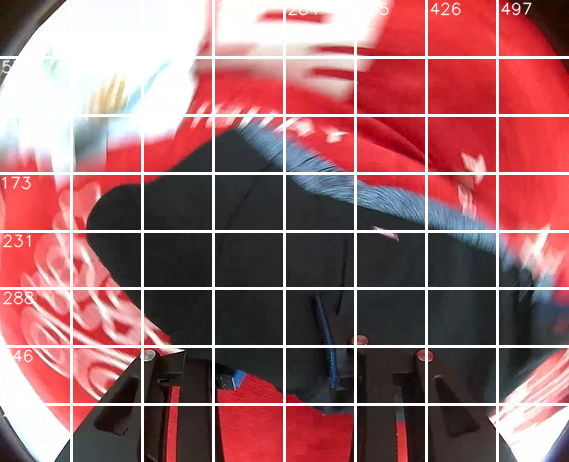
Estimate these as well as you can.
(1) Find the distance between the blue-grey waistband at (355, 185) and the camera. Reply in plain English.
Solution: The blue-grey waistband at (355, 185) sits about 7.3 in away.
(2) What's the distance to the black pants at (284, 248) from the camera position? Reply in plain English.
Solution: The camera is 5.7 in from the black pants at (284, 248).
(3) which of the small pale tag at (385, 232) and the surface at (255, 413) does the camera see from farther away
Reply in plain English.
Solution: The small pale tag at (385, 232), by depth.
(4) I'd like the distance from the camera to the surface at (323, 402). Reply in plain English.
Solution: Around 3.4 in.
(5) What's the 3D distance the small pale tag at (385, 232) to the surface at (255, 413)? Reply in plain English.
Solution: The distance is about 6.8 in.
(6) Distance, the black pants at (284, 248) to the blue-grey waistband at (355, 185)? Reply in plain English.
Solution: 3.7 in
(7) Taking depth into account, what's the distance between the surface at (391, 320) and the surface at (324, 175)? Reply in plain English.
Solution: It's about 5.2 in.
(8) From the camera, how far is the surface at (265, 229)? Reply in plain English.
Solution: Roughly 6.0 in.
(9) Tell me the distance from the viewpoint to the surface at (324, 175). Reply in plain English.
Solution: That's 7.3 in.
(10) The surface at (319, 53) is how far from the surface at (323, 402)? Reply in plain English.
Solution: Just about 13.7 in.
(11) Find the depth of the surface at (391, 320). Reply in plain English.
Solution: 5.5 in, roughly.
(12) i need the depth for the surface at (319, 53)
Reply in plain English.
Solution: Depth: 8.1 in.
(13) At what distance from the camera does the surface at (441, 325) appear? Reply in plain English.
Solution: The surface at (441, 325) sits about 5.7 in away.
